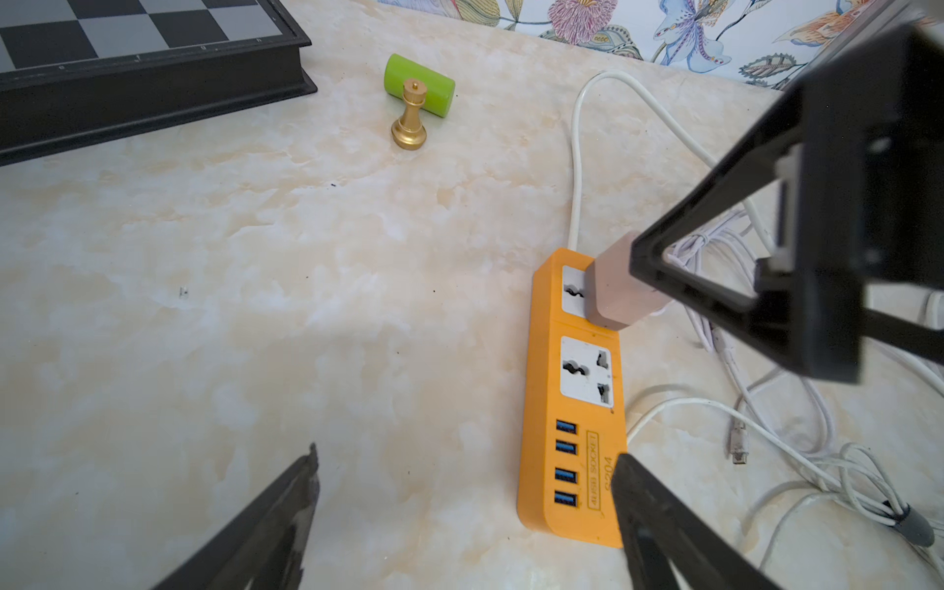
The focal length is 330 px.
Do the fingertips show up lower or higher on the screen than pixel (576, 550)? higher
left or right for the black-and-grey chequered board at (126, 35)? left
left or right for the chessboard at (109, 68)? left
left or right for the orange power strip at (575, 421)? right
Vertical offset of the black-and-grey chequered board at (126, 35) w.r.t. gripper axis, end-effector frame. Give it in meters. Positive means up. 0.127
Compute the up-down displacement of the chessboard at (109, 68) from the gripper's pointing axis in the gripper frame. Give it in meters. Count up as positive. 0.108
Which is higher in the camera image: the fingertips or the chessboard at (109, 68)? the chessboard at (109, 68)
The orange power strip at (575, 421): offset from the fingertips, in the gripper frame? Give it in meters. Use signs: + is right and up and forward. [0.057, -0.051, 0.065]
